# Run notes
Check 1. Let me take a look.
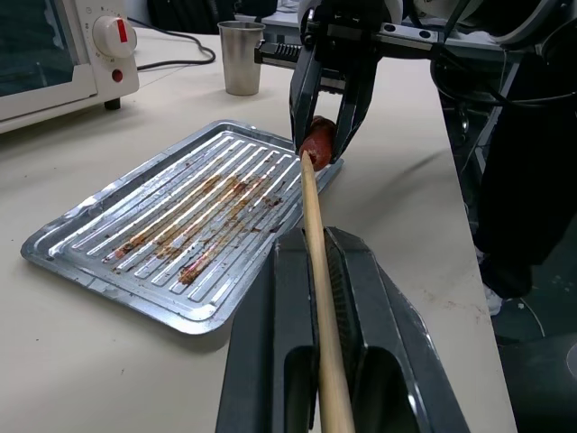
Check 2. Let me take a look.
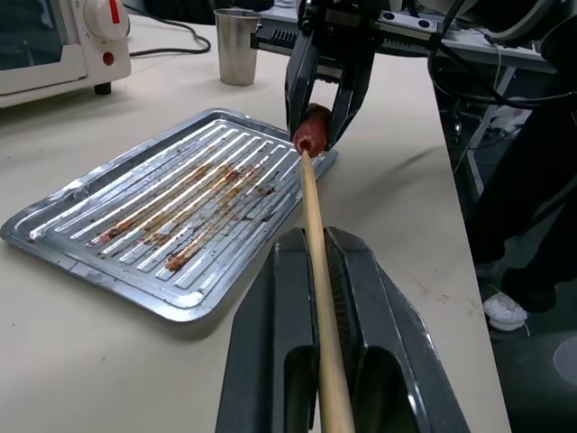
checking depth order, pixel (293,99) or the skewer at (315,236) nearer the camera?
The skewer at (315,236).
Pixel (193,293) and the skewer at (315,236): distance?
Roughly 4.3 inches.
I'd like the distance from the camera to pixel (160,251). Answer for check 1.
Roughly 8.9 inches.
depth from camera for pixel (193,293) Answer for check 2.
Roughly 7.3 inches.
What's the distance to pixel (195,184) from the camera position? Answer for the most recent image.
Roughly 10.6 inches.
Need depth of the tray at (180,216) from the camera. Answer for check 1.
Roughly 10.0 inches.
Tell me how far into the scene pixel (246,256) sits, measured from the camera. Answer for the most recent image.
Roughly 8.2 inches.
